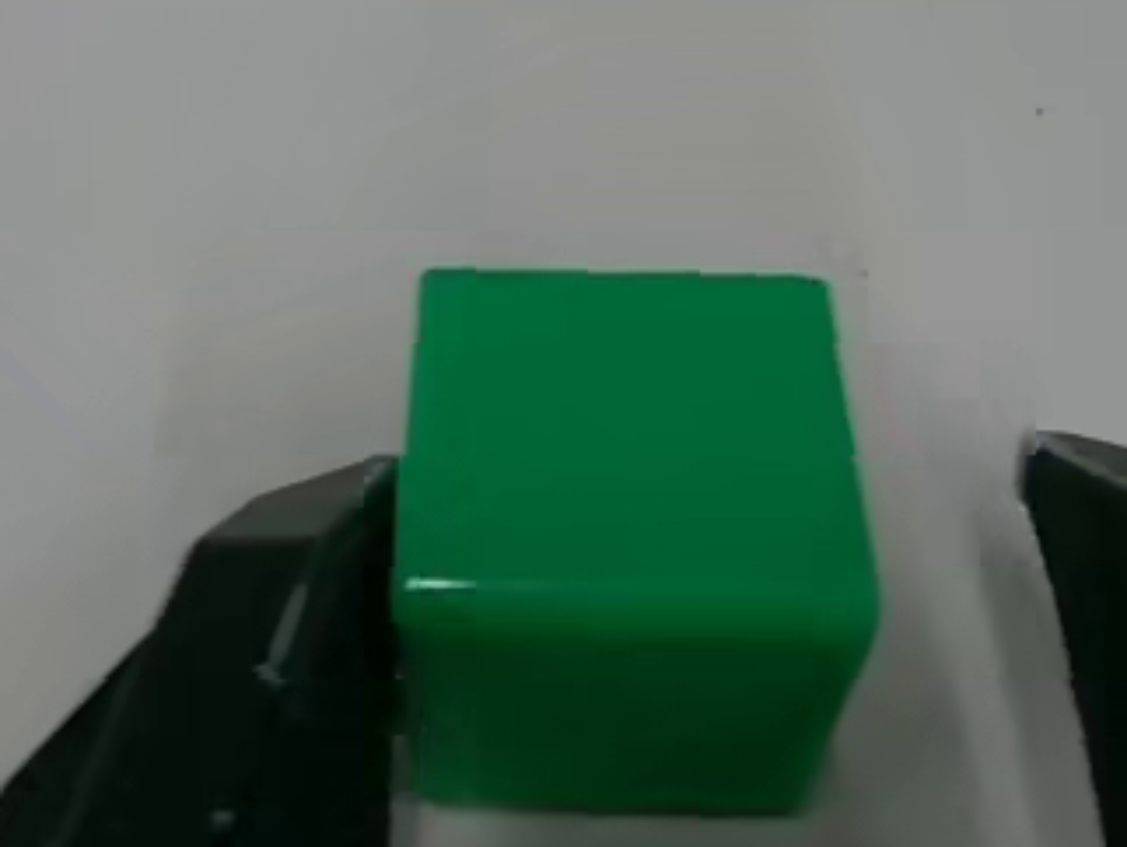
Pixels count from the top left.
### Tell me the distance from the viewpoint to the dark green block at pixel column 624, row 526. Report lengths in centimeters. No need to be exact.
8 cm

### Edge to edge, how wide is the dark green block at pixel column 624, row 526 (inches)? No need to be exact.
1 in

